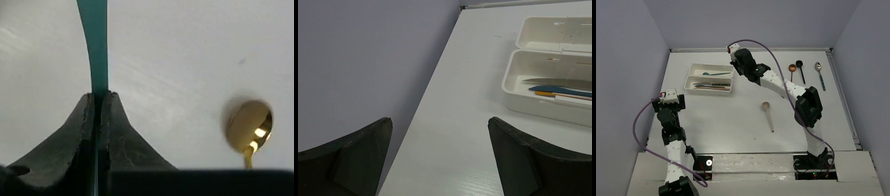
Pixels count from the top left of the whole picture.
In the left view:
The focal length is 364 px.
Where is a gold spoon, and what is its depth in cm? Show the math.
Position in the image: (250, 128)
Endpoints: (235, 150), (263, 101)
Size in pixels = √((263 − 235)² + (150 − 101)²) = 56 px
Physical size ≈ 4.4 cm
Depth = focal length × physical size ÷ size in pixels = 364 × 4.4 ÷ 56 = 28.6 cm
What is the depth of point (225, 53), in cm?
28.4
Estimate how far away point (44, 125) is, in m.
0.260
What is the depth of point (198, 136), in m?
0.281
